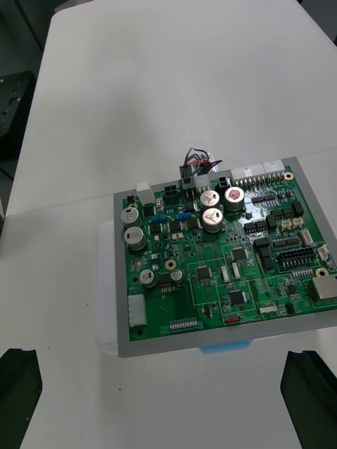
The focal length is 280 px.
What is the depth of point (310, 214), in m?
0.24
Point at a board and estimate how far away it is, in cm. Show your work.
Pixel: (203, 297)
Edge pixels: (126, 270), (321, 236)
Apparent size = sqrt((321 - 126)**2 + (270 - 236)**2) = 198 px
True size ~ 17.2 cm
Depth = focal length * true size / apparent size = 280 * 17.2 / 198 = 24.3 cm
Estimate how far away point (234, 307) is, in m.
0.22
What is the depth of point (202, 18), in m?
0.76
